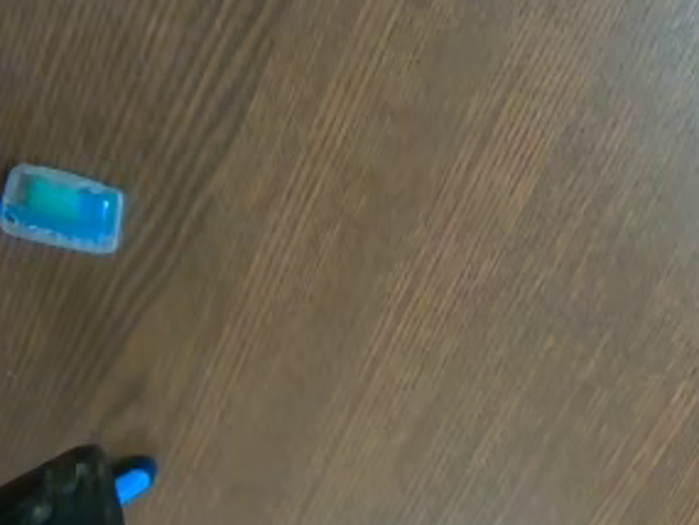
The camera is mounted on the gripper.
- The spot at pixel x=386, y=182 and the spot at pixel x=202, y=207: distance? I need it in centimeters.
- I get 6.6 cm.
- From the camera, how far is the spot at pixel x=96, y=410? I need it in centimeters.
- The camera is 32.7 cm from the spot at pixel x=96, y=410.
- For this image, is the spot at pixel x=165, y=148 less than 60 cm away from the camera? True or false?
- true
